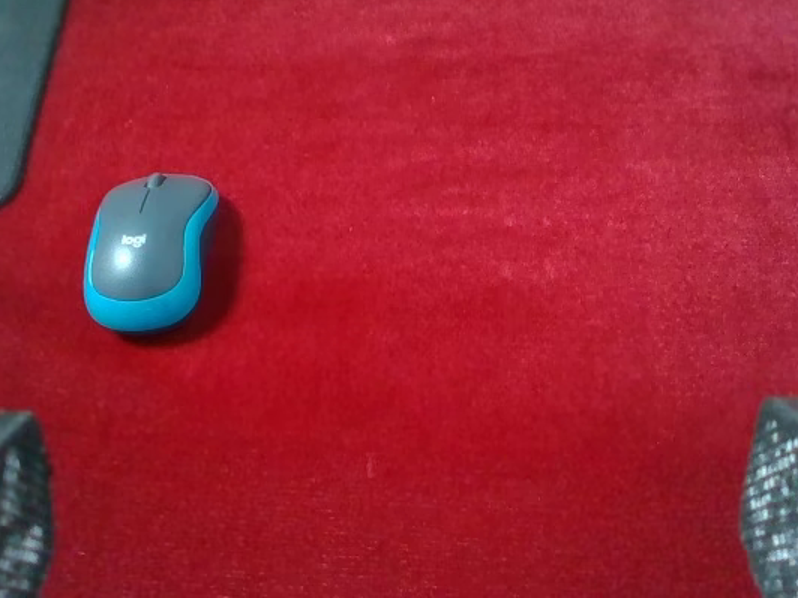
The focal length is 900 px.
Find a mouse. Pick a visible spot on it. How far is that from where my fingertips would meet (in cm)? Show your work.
Where the fingertips would meet: pixel (394, 475), depth ≈ 12.0 cm
Mouse: pixel (150, 224), depth ≈ 42.4 cm
Ahead = object depth - fingertip depth = 42.4 - 12.0 = 30.4 cm
Right of the fingertips ≈ -10.3 cm
Down from the fingertips ≈ -4.0 cm
Straight-line distance = √(ahead² + right² + down²) = √(30.4² + (-10.3)² + (-4.0)²) = 32.3 cm
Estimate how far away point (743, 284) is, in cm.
41.4
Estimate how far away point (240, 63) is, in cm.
54.6
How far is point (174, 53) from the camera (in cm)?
55.9
